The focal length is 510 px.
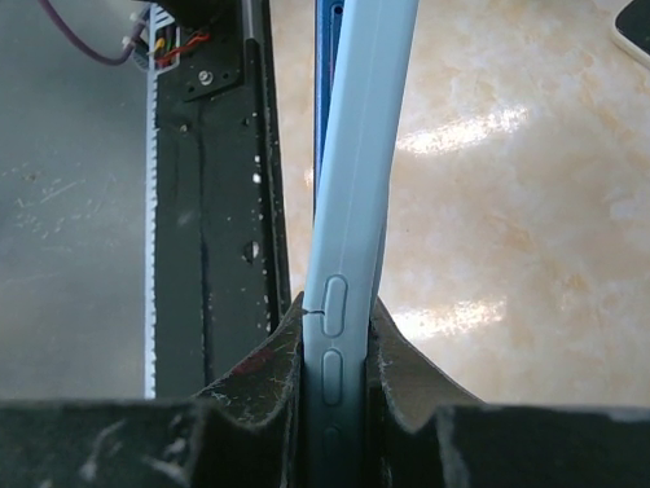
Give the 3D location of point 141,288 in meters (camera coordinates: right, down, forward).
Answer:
(-0.168, 0.040, 0.476)

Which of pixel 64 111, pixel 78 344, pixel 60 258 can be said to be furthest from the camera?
pixel 64 111

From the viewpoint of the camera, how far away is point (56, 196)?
557mm

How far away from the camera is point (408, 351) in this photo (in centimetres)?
9.9

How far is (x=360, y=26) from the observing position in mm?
79

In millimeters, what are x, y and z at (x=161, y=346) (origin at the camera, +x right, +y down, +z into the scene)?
(-142, 89, 450)

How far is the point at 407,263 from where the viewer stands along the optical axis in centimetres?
37.0

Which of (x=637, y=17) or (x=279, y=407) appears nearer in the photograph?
(x=279, y=407)

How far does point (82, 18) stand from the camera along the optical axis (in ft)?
2.011

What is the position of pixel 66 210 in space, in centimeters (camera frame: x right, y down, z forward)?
(-27.0, -3.5, 54.5)

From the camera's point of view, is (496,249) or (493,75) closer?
(496,249)

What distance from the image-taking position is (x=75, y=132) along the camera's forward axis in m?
0.567

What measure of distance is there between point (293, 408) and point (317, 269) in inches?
0.91

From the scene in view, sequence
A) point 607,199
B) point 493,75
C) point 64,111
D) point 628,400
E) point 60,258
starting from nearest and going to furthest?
point 628,400
point 607,199
point 493,75
point 60,258
point 64,111

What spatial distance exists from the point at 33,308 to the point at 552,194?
0.504m

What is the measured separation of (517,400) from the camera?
31.7 cm

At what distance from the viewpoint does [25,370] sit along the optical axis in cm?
52.0

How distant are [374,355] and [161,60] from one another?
51.0 cm

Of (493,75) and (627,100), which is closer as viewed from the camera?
(627,100)

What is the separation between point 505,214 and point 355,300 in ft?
0.929

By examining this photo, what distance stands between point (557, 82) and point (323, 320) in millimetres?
331

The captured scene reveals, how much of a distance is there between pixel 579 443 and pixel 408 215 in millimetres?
351

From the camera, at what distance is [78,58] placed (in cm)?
59.7
